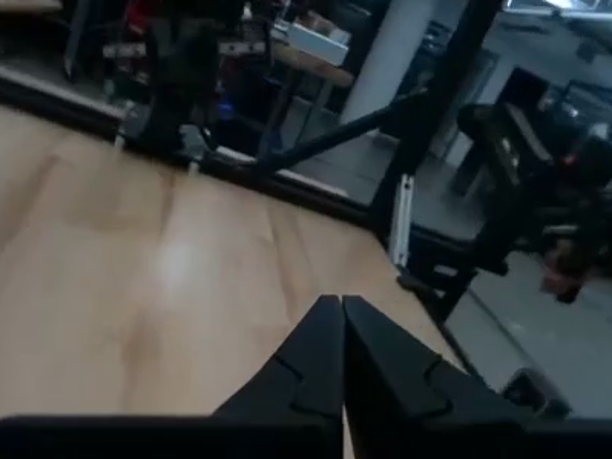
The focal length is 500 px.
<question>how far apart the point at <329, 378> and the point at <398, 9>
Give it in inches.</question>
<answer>The distance is about 189.5in.</answer>
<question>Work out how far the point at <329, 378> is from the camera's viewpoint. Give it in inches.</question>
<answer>Close to 2.7in.</answer>
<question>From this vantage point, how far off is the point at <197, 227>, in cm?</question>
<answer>53.7cm from the camera.</answer>
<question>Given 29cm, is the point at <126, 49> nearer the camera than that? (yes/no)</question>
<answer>No</answer>
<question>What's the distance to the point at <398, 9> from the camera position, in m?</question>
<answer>About 4.394m from the camera.</answer>
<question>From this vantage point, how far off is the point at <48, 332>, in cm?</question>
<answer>31.2cm from the camera.</answer>
